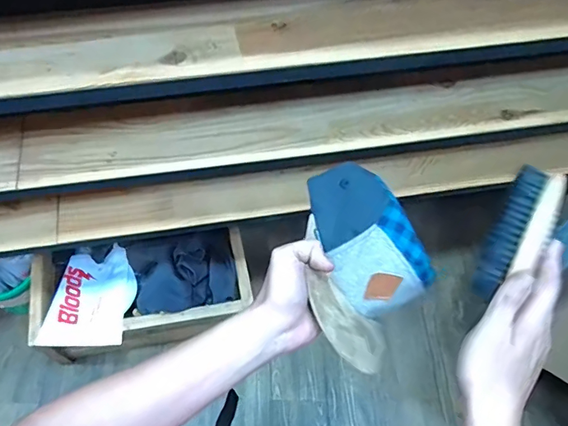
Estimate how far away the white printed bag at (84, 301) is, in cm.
137.5
